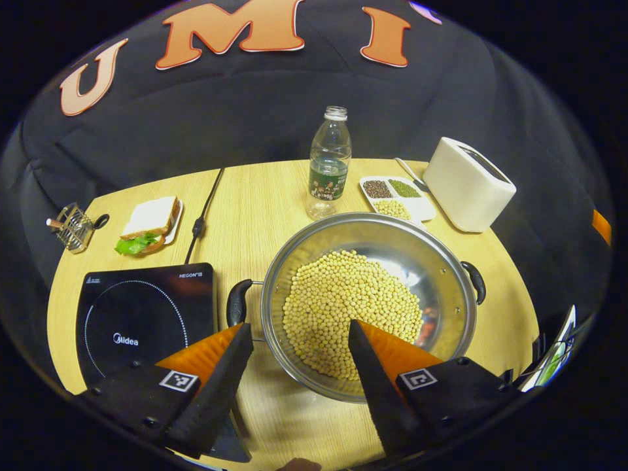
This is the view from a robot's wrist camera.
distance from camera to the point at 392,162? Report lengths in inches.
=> 38.2 in, roughly.
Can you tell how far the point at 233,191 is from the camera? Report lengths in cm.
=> Looks like 72.8 cm.
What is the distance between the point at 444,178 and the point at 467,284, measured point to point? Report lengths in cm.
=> Around 53.5 cm, point to point.
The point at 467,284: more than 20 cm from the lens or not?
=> Yes
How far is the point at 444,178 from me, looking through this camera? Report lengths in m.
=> I'd estimate 0.686 m.
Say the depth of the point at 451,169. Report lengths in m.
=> 0.630 m, roughly.
